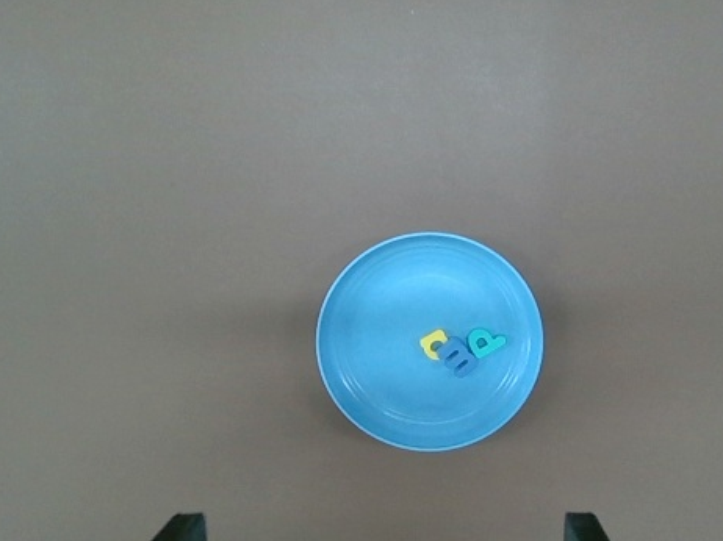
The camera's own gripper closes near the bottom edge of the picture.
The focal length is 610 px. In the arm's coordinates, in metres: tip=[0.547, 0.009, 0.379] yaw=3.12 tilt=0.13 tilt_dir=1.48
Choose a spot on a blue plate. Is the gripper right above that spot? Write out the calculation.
Blue plate: at (418, 283)
Spot straight below the gripper: (417, 276)
Offset right in the image ≈ 0.000 m
Offset up in the image ≈ -0.006 m
Image right, in the arm's axes = (cos(yaw), sin(yaw)) = (cos(3.12), sin(3.12)) = (-1.000, 0.022)
Image up, in the arm's axes = (-sin(yaw), cos(yaw)) = (-0.022, -1.000)
Move = offset right × image right + offset up × image up = 0.000 × (-1.000, 0.022) + (-0.006) × (-0.022, -1.000) = (0.000, 0.006) m
New position = tip + move = (0.547, 0.009) + (0.000, 0.006) = (0.547, 0.015) m
Distance to move = √(0.000² + 0.006²) = 0.006 m
Lined up (within 0.02 m)? 0.006 < 0.02, so yes
